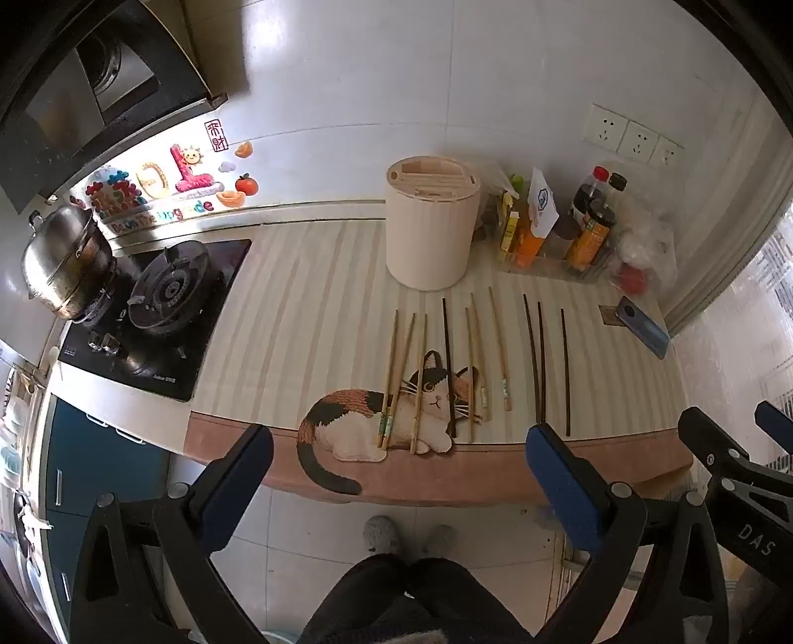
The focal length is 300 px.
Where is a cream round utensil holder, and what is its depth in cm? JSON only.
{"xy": [429, 223], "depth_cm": 46.5}
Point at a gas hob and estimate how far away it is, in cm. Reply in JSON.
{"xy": [164, 307], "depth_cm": 57.5}
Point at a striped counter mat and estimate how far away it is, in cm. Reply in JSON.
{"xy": [308, 307], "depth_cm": 60.1}
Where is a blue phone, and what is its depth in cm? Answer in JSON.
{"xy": [644, 329], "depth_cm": 55.1}
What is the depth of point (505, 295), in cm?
60.5
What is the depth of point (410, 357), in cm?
54.3
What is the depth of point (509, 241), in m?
0.589
